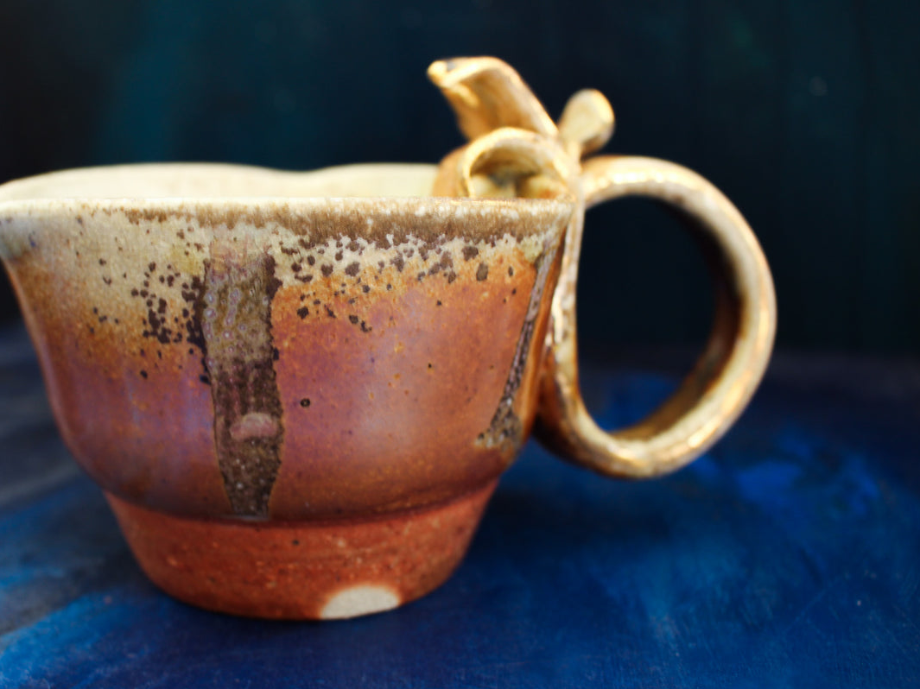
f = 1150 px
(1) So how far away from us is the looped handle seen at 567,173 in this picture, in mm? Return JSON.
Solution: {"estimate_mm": 200}
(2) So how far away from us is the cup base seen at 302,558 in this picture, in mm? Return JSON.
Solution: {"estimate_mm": 195}
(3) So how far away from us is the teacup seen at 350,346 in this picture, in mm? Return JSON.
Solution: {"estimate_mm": 176}
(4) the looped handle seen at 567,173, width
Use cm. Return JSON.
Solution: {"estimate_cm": 3.7}
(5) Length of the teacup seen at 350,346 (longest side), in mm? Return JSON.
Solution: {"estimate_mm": 117}
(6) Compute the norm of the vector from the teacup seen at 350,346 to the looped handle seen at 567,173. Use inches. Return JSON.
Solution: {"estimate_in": 2.1}
